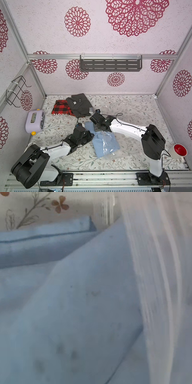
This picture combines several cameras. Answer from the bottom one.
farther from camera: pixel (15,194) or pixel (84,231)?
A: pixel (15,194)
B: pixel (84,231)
A
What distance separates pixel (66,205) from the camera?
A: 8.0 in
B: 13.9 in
A
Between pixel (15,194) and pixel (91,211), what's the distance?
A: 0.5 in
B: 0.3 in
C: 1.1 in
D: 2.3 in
D
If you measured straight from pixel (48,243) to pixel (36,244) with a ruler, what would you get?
0.3 in
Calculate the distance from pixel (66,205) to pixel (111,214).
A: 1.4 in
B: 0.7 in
A
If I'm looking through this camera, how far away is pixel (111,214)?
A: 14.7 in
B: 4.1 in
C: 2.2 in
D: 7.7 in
D
